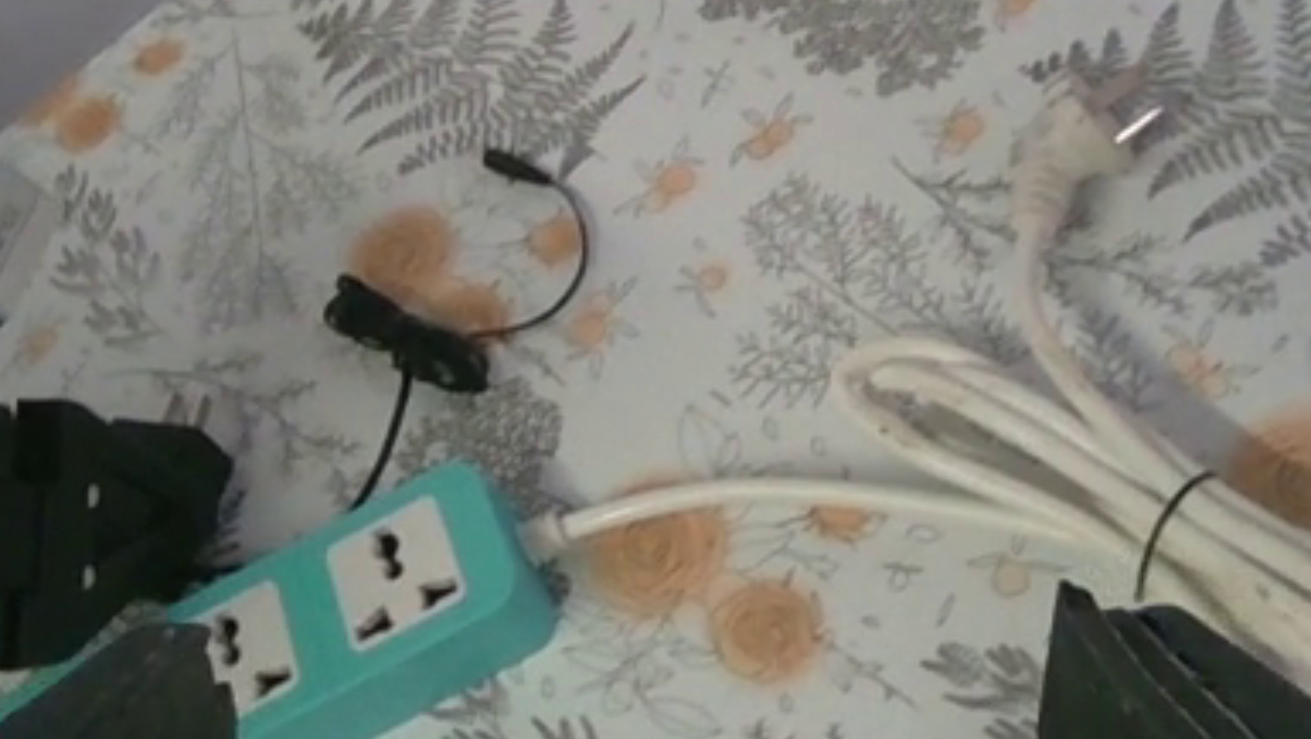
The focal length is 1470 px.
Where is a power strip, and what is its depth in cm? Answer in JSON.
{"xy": [393, 607], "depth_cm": 38.6}
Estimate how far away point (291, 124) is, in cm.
55.6
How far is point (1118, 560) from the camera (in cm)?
34.6
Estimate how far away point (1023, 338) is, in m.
0.41
